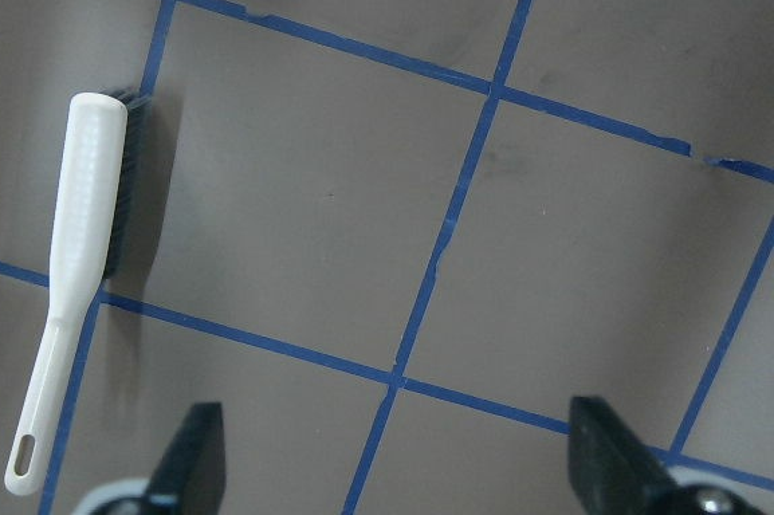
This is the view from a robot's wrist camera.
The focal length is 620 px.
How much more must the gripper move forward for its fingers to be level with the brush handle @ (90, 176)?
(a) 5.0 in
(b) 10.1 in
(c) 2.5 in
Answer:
(b)
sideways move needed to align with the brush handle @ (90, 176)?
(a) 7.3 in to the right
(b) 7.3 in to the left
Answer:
(b)
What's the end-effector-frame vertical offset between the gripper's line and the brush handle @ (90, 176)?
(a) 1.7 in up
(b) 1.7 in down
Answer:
(a)
